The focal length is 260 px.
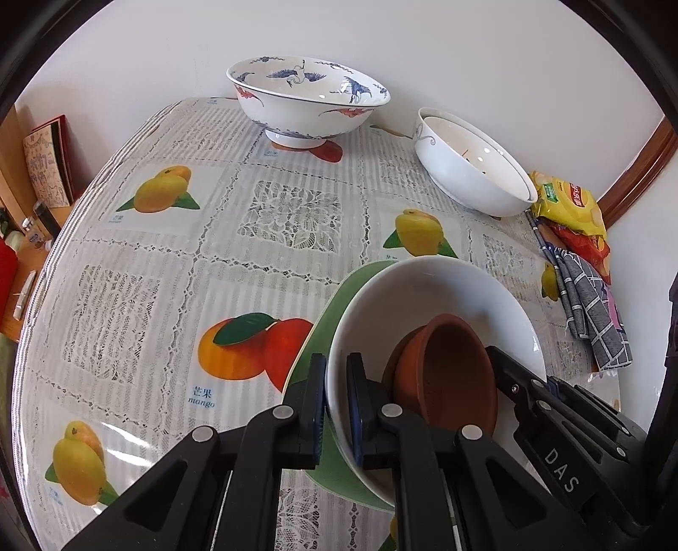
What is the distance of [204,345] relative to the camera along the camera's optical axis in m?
0.15

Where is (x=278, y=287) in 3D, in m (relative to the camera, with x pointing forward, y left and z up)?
(0.177, 0.039, 0.005)

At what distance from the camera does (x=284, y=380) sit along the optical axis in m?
0.15

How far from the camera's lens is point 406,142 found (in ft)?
1.11

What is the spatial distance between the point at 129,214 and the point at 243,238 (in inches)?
4.54

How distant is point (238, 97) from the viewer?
0.626ft

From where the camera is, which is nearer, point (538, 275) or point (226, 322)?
point (226, 322)

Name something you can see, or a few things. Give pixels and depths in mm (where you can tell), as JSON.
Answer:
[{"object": "blue-patterned bowl", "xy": [309, 102], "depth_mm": 171}, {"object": "brown clay dish", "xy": [449, 373], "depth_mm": 123}, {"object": "fruit-print tablecloth", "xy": [170, 271], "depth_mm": 159}, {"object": "green plate", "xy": [335, 310]}]

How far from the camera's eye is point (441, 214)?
26.3cm

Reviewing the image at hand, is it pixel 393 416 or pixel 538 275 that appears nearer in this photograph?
pixel 393 416

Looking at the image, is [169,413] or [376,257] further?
[376,257]

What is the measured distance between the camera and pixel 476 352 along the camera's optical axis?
0.12 m

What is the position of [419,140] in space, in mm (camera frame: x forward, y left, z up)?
(254, -99, 180)

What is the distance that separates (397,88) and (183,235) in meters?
0.36

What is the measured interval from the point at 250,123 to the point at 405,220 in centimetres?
22.7

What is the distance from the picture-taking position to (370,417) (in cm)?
7.4

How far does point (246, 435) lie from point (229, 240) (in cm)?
15.3

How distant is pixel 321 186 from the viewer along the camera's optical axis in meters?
0.23
